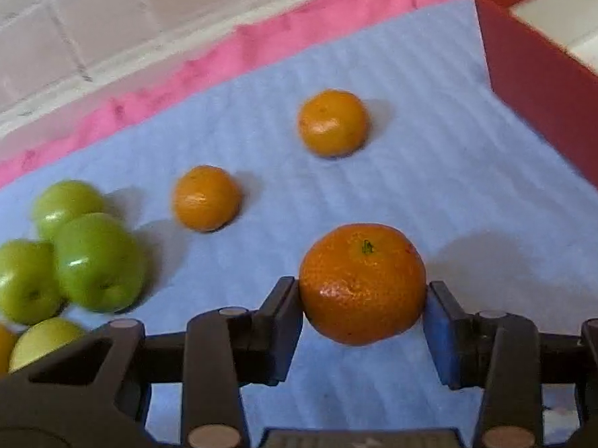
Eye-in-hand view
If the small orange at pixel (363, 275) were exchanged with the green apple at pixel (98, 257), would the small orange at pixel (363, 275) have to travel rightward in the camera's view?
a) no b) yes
a
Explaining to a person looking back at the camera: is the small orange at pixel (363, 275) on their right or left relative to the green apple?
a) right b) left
b
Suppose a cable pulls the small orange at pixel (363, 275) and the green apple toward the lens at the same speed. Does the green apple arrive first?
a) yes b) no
b
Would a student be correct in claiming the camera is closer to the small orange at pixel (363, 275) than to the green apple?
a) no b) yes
b
